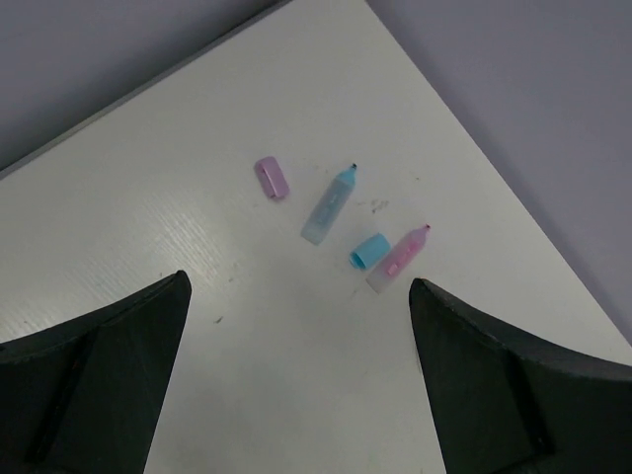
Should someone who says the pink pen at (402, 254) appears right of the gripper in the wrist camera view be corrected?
no
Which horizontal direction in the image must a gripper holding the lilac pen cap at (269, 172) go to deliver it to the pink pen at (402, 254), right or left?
right
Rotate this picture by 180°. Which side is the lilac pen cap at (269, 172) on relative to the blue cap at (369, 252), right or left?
right
